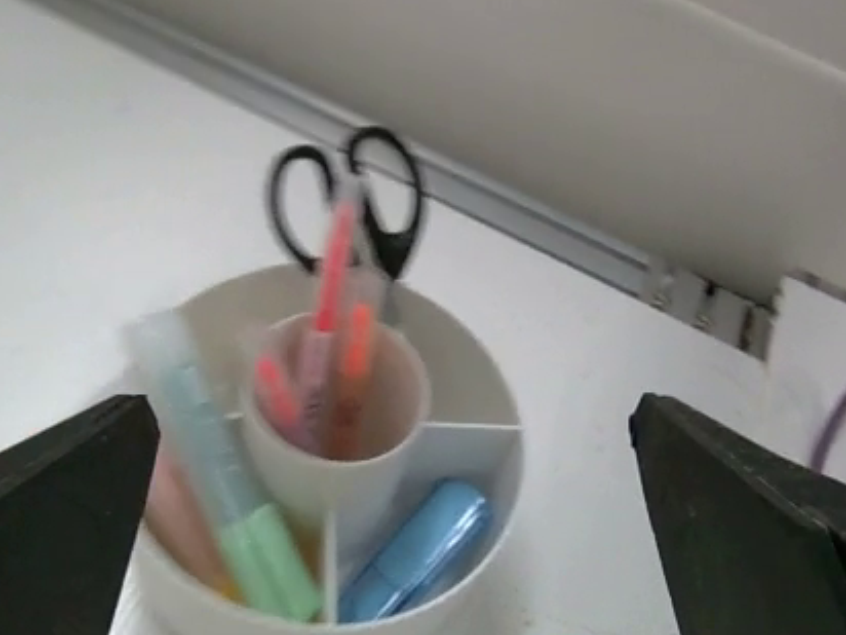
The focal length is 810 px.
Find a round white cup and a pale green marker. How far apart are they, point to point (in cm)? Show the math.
Round white cup: pixel (311, 486), depth ≈ 26.0 cm
Pale green marker: pixel (251, 537), depth ≈ 26.1 cm
Offset in the image plane ≈ 2.6 cm
Depth offset = 26.1 − 26.0 = 0.1 cm
Straight-line distance = √(offset in the image plane² + depth offset²) = √(2.6² + 0.1²) = 2.6 cm
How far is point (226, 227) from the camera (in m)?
0.458
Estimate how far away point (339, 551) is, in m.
0.290
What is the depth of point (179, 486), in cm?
25.6
